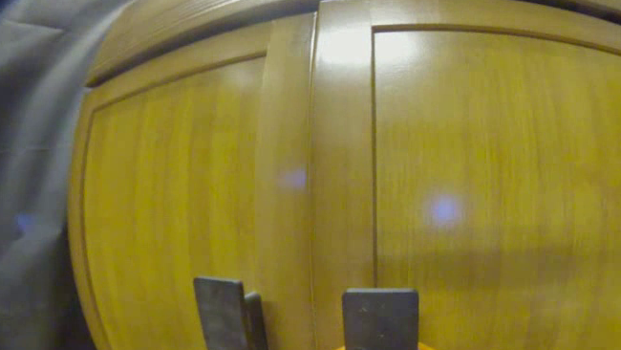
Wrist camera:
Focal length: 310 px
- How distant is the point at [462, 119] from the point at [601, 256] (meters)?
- ~0.118 meters
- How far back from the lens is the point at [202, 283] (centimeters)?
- ~15.0 centimeters
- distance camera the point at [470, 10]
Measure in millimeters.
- ~143 millimeters
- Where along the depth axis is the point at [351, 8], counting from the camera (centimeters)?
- ~16.4 centimeters
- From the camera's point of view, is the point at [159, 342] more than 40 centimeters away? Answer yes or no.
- no
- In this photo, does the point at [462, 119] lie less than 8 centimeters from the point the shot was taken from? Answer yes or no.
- no
